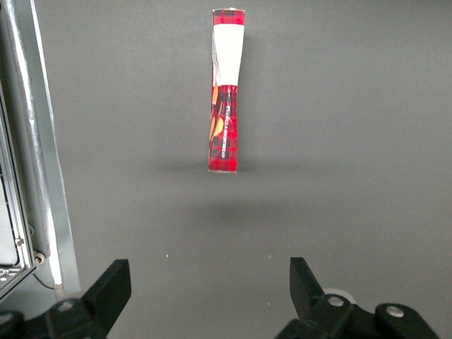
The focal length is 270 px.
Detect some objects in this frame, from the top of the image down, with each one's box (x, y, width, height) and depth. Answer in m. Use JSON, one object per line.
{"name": "silver metal frame", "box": [0, 0, 80, 299], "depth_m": 0.467}
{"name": "red plaid snack packet", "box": [208, 8, 37, 165], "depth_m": 0.346}

